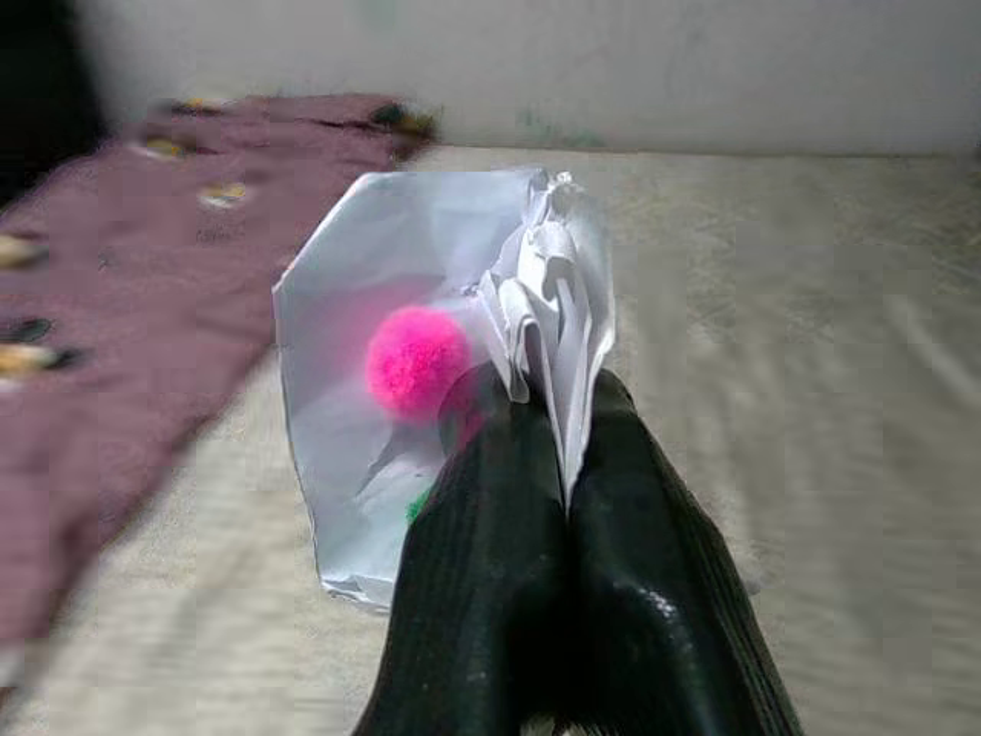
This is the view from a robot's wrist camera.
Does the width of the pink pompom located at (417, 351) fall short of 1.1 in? yes
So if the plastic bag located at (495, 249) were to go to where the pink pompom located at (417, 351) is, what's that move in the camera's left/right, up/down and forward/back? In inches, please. 0.5 in left, 0.7 in down, 0.3 in back
